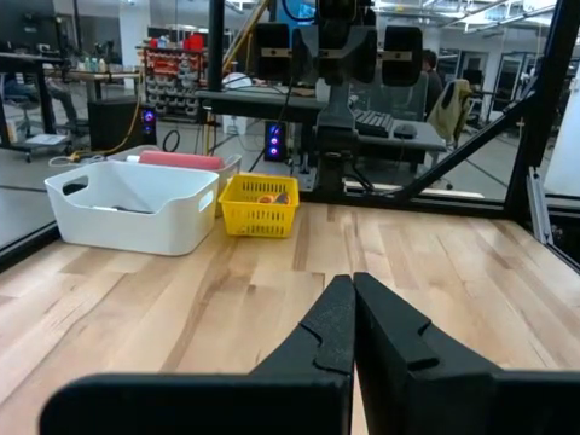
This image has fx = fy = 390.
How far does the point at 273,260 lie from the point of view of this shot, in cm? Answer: 52.0 cm
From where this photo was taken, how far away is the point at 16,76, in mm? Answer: 3753 mm
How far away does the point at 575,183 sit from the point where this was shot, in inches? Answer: 123.5 in
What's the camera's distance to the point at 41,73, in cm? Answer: 362.6 cm
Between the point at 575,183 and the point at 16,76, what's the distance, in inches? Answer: 199.6 in
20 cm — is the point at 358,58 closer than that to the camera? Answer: nope
